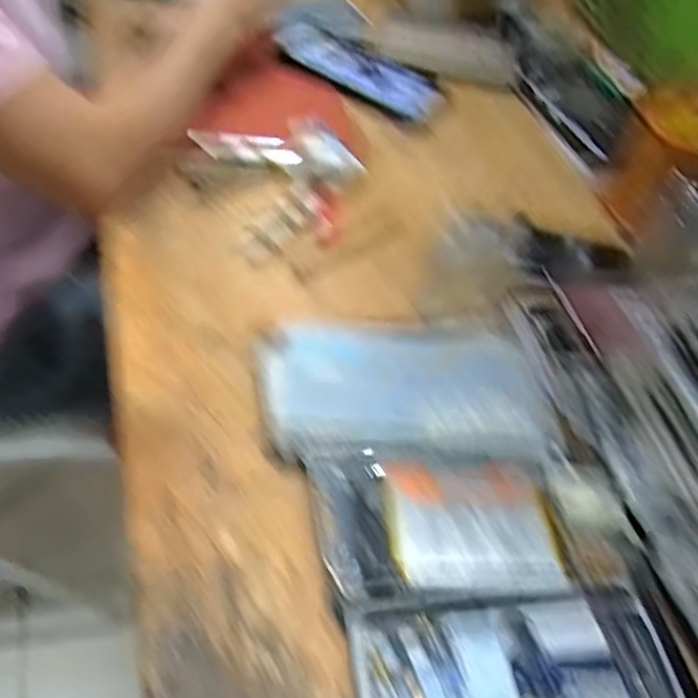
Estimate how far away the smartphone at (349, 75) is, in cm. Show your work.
Edges: (278, 30), (436, 109)
Physical span parallel to the image plane ~ 19.3 cm
Span in pixels = sqrt((436 - 278)**2 + (109 - 30)**2) = 177 px
Focal length ~ 700 px
Distance from the camera = focal length * physical span / span in pixels = 700 * 19.3 / 177 = 76.3 cm
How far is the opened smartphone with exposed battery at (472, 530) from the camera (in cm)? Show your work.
Edges: (316, 534), (621, 509)
Physical span parallel to the image plane ~ 17.5 cm
Span in pixels = sqrt((621 - 316)**2 + (534 - 509)**2) = 306 px
Distance from the camera = focal length * physical span / span in pixels = 700 * 17.5 / 306 = 40.0 cm
